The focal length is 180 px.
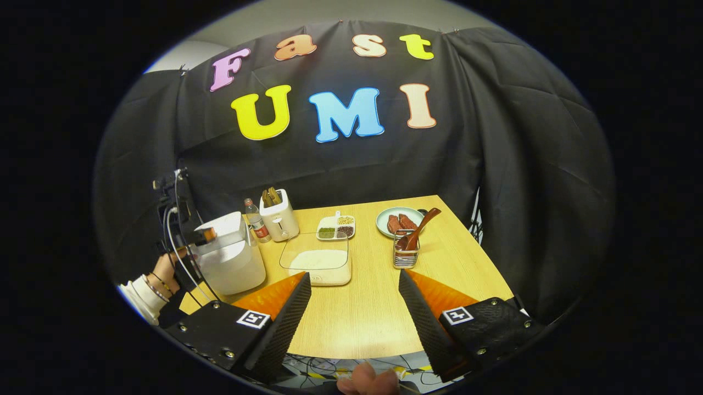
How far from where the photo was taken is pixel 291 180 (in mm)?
903

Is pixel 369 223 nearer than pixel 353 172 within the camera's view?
Yes

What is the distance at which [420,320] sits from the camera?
7.9 centimetres

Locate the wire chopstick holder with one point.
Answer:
(406, 256)

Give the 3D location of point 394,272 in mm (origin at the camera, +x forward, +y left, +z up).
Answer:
(492, -129, -248)

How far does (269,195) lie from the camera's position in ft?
2.172

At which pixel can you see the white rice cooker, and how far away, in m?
[230,261], 0.365 m

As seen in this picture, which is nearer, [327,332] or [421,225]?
[327,332]

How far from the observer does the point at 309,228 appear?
29.79 inches

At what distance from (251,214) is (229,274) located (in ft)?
0.996

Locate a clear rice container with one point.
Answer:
(319,265)

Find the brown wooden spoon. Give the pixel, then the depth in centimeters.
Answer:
(418,229), 49.0 centimeters

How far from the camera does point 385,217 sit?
74.4 cm

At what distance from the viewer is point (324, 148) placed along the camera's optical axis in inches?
33.26

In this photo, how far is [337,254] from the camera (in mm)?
580

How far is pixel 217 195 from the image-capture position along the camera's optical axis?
0.819m

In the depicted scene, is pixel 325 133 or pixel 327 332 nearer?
pixel 327 332

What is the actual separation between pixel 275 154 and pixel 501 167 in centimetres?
114.9

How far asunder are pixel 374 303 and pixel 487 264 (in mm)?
399

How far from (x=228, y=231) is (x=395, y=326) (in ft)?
1.792

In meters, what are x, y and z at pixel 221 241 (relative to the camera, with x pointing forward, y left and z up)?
(0.401, 0.385, -0.135)
